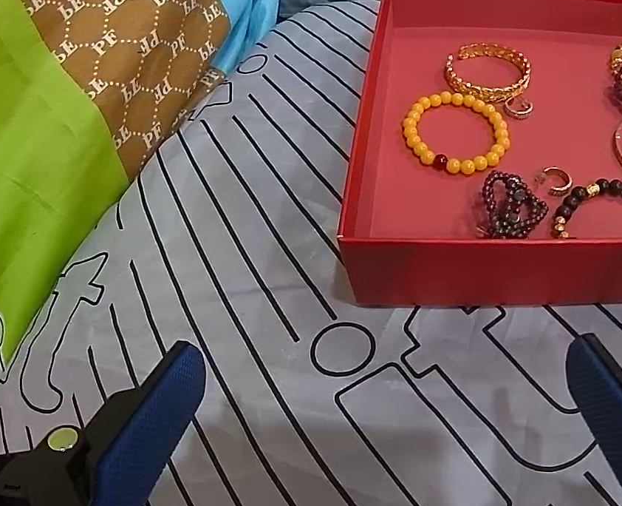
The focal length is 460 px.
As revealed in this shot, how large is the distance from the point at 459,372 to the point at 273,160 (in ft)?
0.504

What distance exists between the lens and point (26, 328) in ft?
0.751

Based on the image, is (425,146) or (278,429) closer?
(278,429)

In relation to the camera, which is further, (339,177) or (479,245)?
(339,177)

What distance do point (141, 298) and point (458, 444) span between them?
16.0cm

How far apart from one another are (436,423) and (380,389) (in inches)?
1.00

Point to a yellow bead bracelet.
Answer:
(453, 133)

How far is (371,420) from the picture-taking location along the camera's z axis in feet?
0.540

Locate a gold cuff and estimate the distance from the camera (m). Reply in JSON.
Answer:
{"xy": [487, 70], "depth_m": 0.265}

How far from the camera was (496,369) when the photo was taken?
0.164 m

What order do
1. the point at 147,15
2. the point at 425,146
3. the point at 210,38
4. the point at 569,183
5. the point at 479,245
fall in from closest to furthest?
the point at 479,245
the point at 569,183
the point at 425,146
the point at 147,15
the point at 210,38

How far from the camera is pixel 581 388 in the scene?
91 millimetres

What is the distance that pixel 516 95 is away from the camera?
0.245 meters

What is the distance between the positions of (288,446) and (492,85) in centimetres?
23.5

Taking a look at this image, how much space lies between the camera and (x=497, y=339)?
0.170 meters

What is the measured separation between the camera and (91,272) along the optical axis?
0.235 meters

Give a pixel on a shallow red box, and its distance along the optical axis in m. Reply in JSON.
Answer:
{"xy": [589, 272], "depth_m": 0.145}

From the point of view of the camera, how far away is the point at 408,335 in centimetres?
18.1

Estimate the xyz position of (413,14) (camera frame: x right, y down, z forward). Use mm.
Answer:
(72, -177, 298)

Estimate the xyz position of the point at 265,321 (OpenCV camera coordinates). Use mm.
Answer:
(-20, 30, 198)
